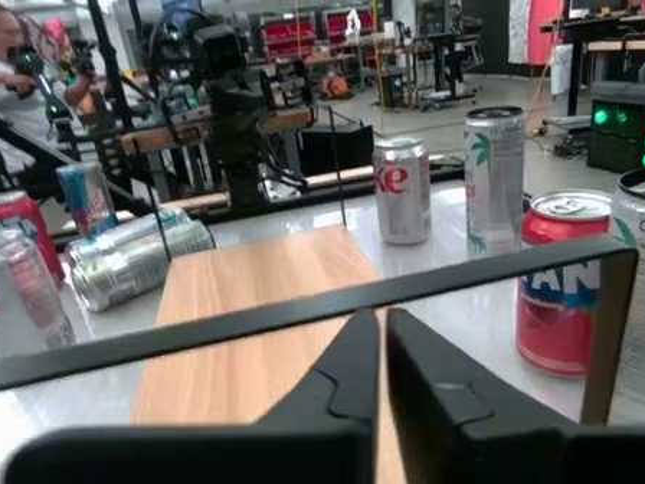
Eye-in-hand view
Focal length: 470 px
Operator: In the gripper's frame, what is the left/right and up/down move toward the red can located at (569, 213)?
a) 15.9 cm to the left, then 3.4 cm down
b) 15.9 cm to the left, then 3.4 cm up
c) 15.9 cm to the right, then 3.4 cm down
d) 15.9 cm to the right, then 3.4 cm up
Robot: c)
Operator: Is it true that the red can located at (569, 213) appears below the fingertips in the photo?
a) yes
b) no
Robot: b)
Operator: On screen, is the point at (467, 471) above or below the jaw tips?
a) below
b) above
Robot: a)
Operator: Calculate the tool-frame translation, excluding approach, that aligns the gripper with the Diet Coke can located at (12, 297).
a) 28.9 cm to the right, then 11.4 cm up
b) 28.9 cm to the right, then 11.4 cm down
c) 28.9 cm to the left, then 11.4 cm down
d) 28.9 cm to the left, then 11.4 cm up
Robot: c)
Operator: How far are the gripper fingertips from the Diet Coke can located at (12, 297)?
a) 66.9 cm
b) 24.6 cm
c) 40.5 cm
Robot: c)
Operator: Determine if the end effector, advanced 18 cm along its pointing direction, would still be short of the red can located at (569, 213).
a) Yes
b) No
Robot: a)
